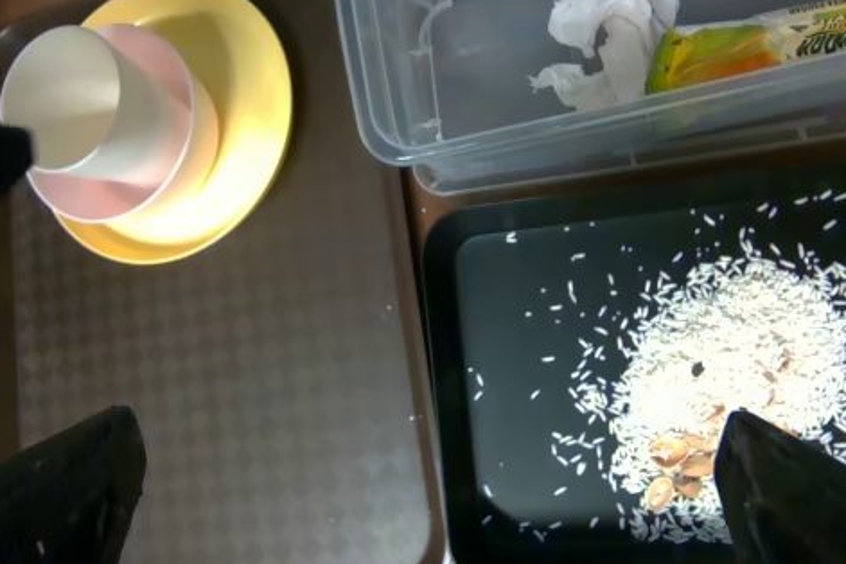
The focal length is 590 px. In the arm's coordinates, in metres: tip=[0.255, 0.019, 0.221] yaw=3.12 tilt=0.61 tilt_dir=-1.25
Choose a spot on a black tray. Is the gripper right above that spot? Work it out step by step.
Black tray: at (518, 340)
Spot straight below the gripper: (521, 370)
Error right in the image ≈ -0.001 m
Error up in the image ≈ 0.016 m
Image right, in the arm's axes = (cos(yaw), sin(yaw)) = (cos(3.12), sin(3.12)) = (-1.000, 0.022)
Image up, in the arm's axes = (-sin(yaw), cos(yaw)) = (-0.022, -1.000)
Move = error right · image right + error up · image up = -0.001 · (-1.000, 0.022) + 0.016 · (-0.022, -1.000) = (0.001, -0.016) m
New position = tip + move = (0.255, 0.019) + (0.001, -0.016) = (0.256, 0.003) m
Length of the move = √(0.001² + (-0.016)²) = 0.016 m
Lined up (within 0.02 m)? 0.016 < 0.02, so yes
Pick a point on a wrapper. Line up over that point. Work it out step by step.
Wrapper: at (769, 36)
Spot straight below the gripper: (521, 370)
Error right in the image ≈ 0.122 m
Error up in the image ≈ 0.159 m
Image right, in the arm's axes = (cos(yaw), sin(yaw)) = (cos(3.12), sin(3.12)) = (-1.000, 0.022)
Image up, in the arm's axes = (-sin(yaw), cos(yaw)) = (-0.022, -1.000)
Move = error right · image right + error up · image up = 0.122 · (-1.000, 0.022) + 0.159 · (-0.022, -1.000) = (-0.125, -0.156) m
New position = tip + move = (0.255, 0.019) + (-0.125, -0.156) = (0.130, -0.137) m
Length of the move = √((-0.125)² + (-0.156)²) = 0.200 m
Lined up before the move (within 0.02 m)? 0.200 ≥ 0.02, so no
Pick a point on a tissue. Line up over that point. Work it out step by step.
Tissue: at (611, 26)
Spot straight below the gripper: (521, 370)
Error right in the image ≈ 0.050 m
Error up in the image ≈ 0.170 m
Image right, in the arm's axes = (cos(yaw), sin(yaw)) = (cos(3.12), sin(3.12)) = (-1.000, 0.022)
Image up, in the arm's axes = (-sin(yaw), cos(yaw)) = (-0.022, -1.000)
Move = error right · image right + error up · image up = 0.050 · (-1.000, 0.022) + 0.170 · (-0.022, -1.000) = (-0.054, -0.169) m
New position = tip + move = (0.255, 0.019) + (-0.054, -0.169) = (0.201, -0.150) m
Length of the move = √((-0.054)² + (-0.169)²) = 0.177 m
Lined up before the move (within 0.02 m)? 0.177 ≥ 0.02, so no
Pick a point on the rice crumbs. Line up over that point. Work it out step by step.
Rice crumbs: at (735, 349)
Spot straight below the gripper: (521, 370)
Error right in the image ≈ 0.107 m
Error up in the image ≈ 0.012 m
Image right, in the arm's axes = (cos(yaw), sin(yaw)) = (cos(3.12), sin(3.12)) = (-1.000, 0.022)
Image up, in the arm's axes = (-sin(yaw), cos(yaw)) = (-0.022, -1.000)
Move = error right · image right + error up · image up = 0.107 · (-1.000, 0.022) + 0.012 · (-0.022, -1.000) = (-0.107, -0.010) m
New position = tip + move = (0.255, 0.019) + (-0.107, -0.010) = (0.148, 0.009) m
Length of the move = √((-0.107)² + (-0.010)²) = 0.107 m
Lined up before the move (within 0.02 m)? 0.107 ≥ 0.02, so no
